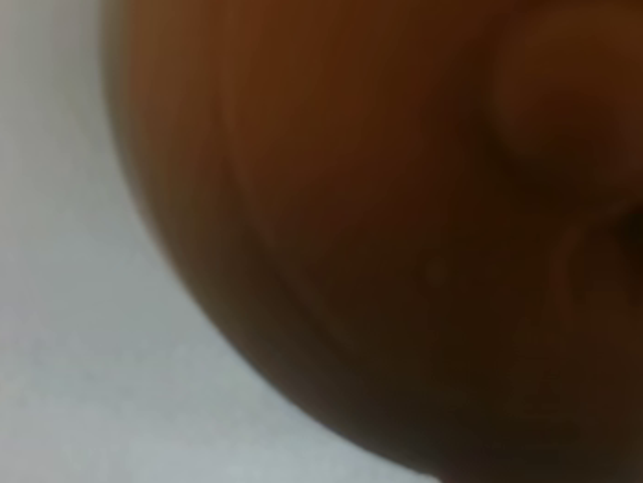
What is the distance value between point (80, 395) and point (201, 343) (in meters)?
0.02

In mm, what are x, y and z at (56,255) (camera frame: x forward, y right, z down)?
(165, -38, 2)

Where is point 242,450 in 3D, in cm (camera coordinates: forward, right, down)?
(16.8, -1.2, 3.1)

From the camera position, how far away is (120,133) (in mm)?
161

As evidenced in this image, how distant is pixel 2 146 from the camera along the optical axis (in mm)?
163

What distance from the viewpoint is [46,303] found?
16.7 centimetres

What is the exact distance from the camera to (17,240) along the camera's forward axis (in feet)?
0.54

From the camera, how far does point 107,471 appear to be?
0.561 ft

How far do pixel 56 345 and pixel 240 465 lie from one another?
1.27 inches

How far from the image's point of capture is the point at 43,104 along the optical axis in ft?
0.53

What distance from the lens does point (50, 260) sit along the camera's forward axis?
0.17 metres

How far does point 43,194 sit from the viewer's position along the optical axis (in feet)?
0.54
